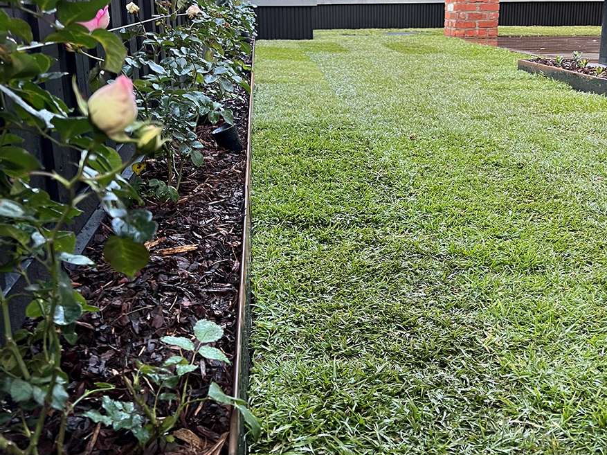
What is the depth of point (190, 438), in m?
0.96
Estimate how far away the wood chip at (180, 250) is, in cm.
161.6
